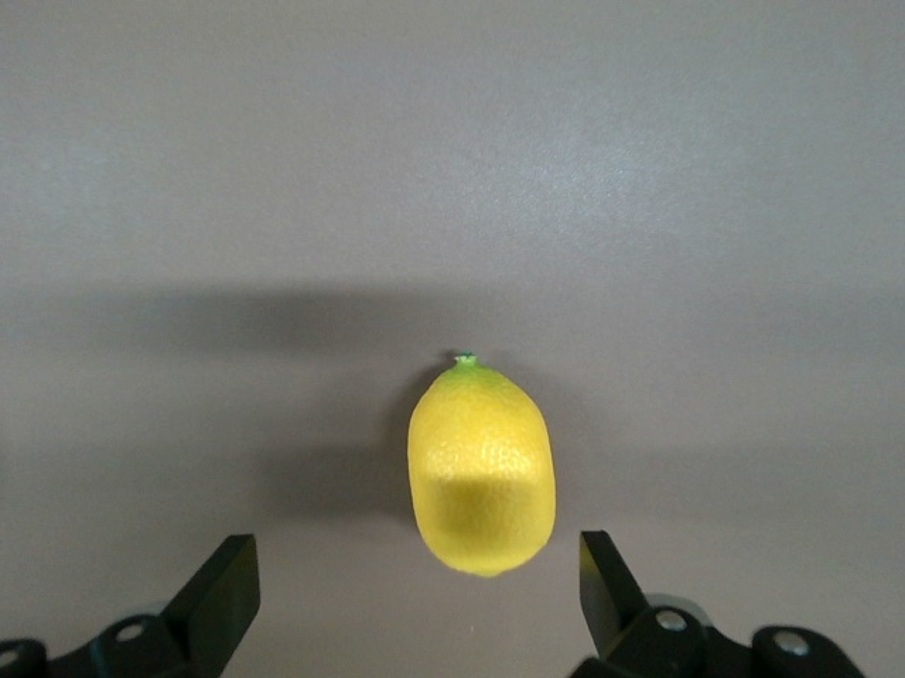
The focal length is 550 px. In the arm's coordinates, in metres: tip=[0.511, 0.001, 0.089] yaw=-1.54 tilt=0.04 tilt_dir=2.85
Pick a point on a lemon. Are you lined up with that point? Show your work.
Lemon: at (481, 466)
Spot straight below the gripper: (426, 486)
Gap right in the image ≈ 0.019 m
Gap up in the image ≈ 0.009 m
Image right, in the arm's axes = (cos(yaw), sin(yaw)) = (cos(-1.54), sin(-1.54)) = (0.031, -1.000)
Image up, in the arm's axes = (-sin(yaw), cos(yaw)) = (1.000, 0.031)
Move = gap right × image right + gap up × image up = 0.019 × (0.031, -1.000) + 0.009 × (1.000, 0.031) = (0.010, -0.019) m
Goal = tip + move = (0.511, 0.001) + (0.010, -0.019) = (0.521, -0.018) m
Distance to move = √(0.010² + (-0.019)²) = 0.021 m
Lined up (within 0.02 m)? 0.021 ≥ 0.02, so no
